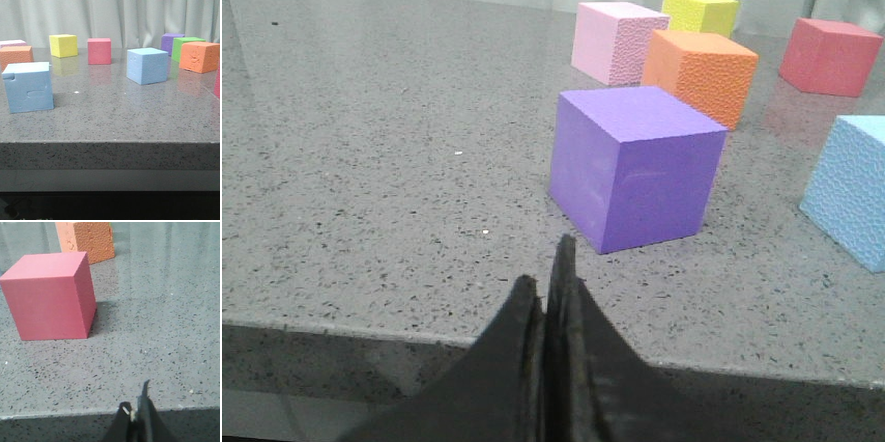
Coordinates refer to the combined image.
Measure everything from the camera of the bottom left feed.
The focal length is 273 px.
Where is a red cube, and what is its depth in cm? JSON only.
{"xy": [49, 295], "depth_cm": 22.5}
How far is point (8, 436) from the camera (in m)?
0.190
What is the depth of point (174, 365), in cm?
21.0
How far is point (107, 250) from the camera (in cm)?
41.3
